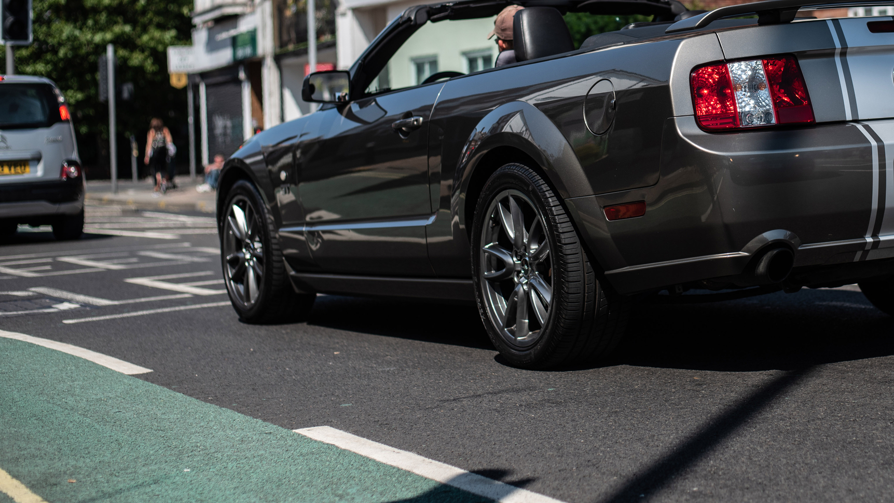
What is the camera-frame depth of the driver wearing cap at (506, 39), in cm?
679.3
